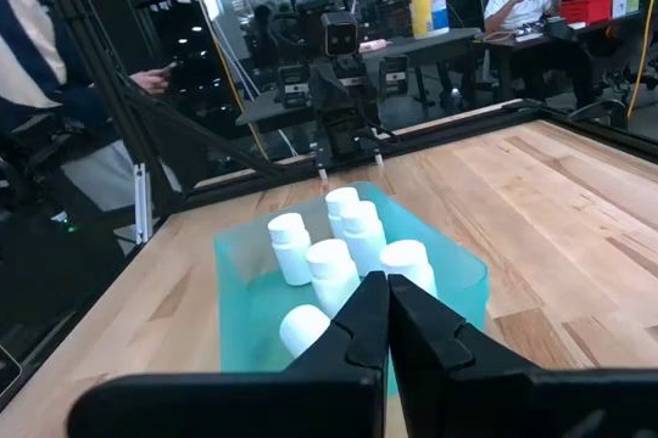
Based on the photo, the length of the bottle seen at x=291, y=242 is estimated at three inches.
